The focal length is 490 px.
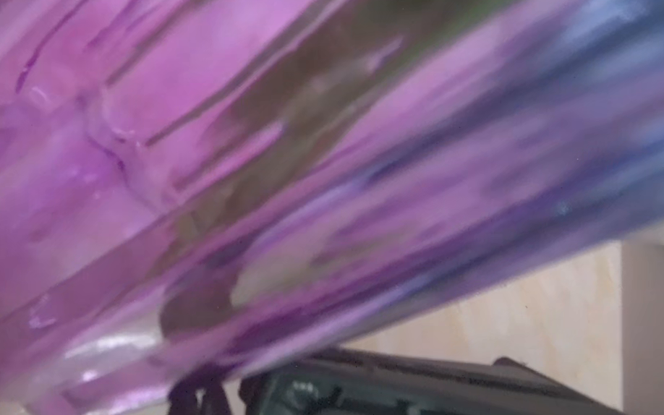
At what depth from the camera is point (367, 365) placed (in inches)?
4.74

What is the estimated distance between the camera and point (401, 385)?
117 millimetres

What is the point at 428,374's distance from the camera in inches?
4.94

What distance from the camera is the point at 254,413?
0.11 m

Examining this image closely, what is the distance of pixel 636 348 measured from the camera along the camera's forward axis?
0.16 meters
